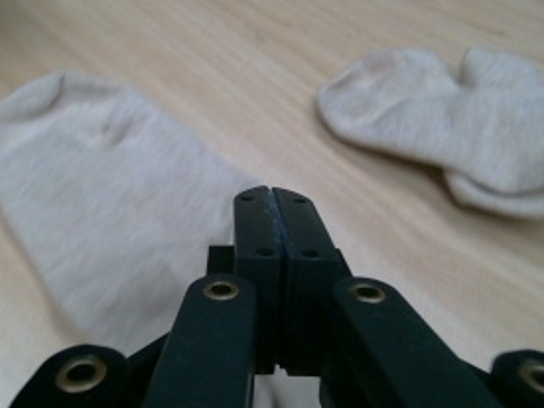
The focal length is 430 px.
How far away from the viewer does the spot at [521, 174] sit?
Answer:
6.8in
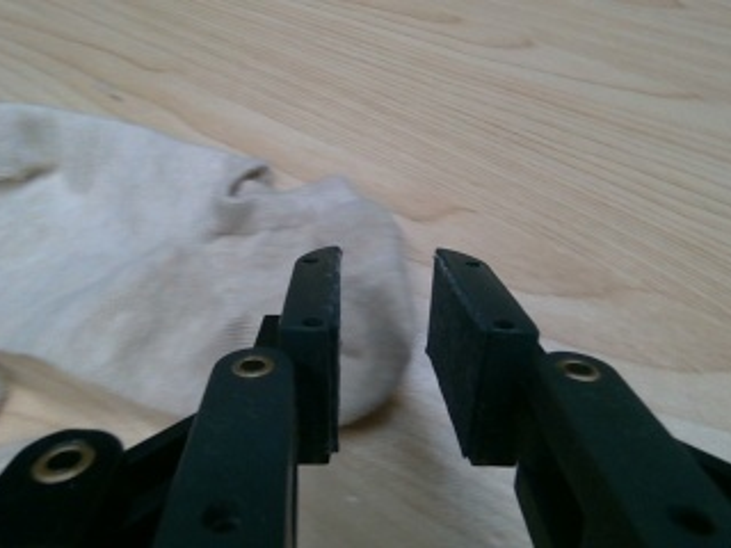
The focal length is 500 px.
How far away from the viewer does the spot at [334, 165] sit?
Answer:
6.6in
